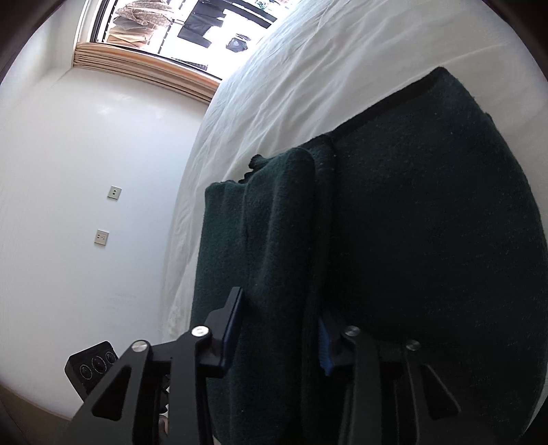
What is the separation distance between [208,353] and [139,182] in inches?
61.03

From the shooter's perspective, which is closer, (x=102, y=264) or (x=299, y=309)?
(x=299, y=309)

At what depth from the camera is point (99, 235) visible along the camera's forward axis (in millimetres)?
969

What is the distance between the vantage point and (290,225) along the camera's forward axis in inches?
4.30

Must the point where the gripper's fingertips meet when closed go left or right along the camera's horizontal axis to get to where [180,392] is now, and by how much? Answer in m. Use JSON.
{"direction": "left", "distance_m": 0.029}

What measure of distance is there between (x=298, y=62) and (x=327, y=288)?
1.057 feet

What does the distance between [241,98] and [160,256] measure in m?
1.132

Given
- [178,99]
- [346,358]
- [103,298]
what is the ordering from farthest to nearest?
[178,99], [103,298], [346,358]

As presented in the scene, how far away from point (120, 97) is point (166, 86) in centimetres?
50.5

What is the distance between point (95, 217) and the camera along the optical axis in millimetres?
967

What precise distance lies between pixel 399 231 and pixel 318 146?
0.278ft

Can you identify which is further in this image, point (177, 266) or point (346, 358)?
point (177, 266)

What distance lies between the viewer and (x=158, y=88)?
1479 mm

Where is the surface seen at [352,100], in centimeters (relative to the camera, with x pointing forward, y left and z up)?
(13.6, -6.3, 11.0)

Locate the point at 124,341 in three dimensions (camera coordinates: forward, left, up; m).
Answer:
(0.897, 0.896, -0.619)

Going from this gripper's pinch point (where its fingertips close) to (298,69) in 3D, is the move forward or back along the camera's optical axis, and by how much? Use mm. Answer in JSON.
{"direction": "forward", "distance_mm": 99}

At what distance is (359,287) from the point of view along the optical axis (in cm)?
9.8

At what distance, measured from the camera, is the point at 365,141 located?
0.113m

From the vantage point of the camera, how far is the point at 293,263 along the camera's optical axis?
0.103 metres

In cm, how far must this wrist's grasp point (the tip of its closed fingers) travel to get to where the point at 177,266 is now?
36.7

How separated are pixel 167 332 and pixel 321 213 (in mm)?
455

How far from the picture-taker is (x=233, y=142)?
0.338 m

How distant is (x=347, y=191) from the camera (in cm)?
11.7

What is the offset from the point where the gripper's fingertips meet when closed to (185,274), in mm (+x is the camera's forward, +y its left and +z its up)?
(236, 169, -33)

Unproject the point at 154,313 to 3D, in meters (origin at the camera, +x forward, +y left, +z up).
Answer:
(1.072, 0.735, -0.466)

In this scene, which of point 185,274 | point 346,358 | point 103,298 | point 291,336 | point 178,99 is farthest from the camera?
point 178,99

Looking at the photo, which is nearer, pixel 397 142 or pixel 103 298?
pixel 397 142
